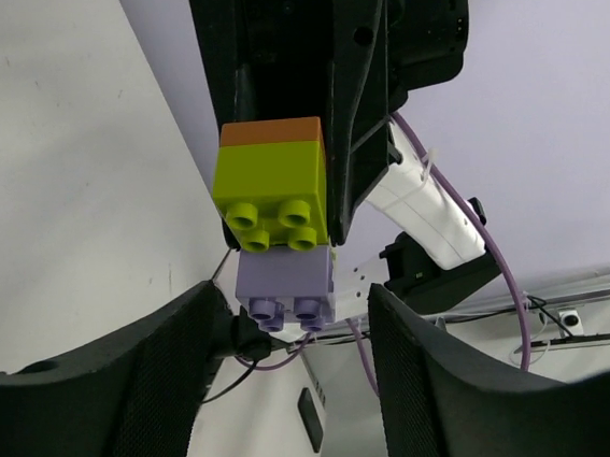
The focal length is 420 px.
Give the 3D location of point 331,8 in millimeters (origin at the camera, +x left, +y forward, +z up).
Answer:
(-11, 171, 89)

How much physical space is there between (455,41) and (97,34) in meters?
0.567

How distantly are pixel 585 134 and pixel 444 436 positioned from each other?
825mm

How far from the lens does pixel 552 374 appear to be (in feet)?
3.569

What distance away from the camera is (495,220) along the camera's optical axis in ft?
2.699

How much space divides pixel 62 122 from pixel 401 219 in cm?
42.6

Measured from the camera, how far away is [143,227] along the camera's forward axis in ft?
2.023

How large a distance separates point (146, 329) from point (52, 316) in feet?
1.364

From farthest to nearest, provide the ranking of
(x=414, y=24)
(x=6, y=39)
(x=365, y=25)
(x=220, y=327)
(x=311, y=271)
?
(x=220, y=327) > (x=6, y=39) > (x=414, y=24) > (x=365, y=25) > (x=311, y=271)

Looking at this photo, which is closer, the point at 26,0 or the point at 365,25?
the point at 365,25

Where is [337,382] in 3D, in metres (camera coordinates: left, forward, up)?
(-0.094, 1.215, -0.449)

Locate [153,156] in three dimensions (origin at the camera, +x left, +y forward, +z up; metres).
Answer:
(0.246, 0.685, 0.117)

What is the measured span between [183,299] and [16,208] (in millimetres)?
405

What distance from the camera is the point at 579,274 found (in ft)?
2.823

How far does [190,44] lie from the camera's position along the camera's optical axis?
73.1 centimetres

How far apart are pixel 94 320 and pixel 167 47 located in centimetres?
49.1

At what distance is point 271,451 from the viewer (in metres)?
0.825

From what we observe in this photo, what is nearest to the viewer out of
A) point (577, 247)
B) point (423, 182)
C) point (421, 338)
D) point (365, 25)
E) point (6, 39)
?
point (421, 338)

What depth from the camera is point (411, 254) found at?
48.4 centimetres

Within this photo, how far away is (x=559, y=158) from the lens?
74.6 centimetres

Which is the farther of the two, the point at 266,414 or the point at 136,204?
the point at 266,414

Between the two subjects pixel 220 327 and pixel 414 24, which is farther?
pixel 220 327

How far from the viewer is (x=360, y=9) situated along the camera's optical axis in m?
0.160
